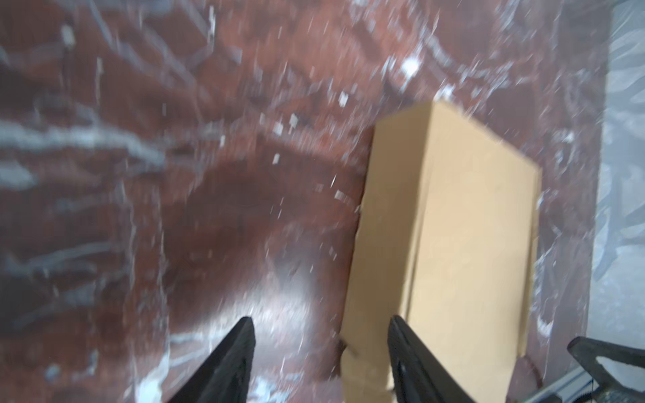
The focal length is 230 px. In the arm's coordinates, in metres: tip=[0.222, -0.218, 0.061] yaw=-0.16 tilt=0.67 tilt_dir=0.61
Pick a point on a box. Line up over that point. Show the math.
Box: pixel (447, 227)
Going straight down, the gripper lands at: (276, 286)
Offset right in the image ≈ 0.091 m
Offset up in the image ≈ 0.035 m
Image right, in the arm's axes = (cos(yaw), sin(yaw)) = (cos(-0.16), sin(-0.16)) = (0.987, -0.159)
Image up, in the arm's axes = (-sin(yaw), cos(yaw)) = (0.159, 0.987)
Move = offset right × image right + offset up × image up = 0.091 × (0.987, -0.159) + 0.035 × (0.159, 0.987) = (0.095, 0.020) m
Goal = tip + move = (0.222, -0.218) + (0.095, 0.020) = (0.317, -0.198) m
Distance to move = √(0.095² + 0.020²) = 0.097 m
Already lined up (within 0.02 m)? 0.097 ≥ 0.02, so no
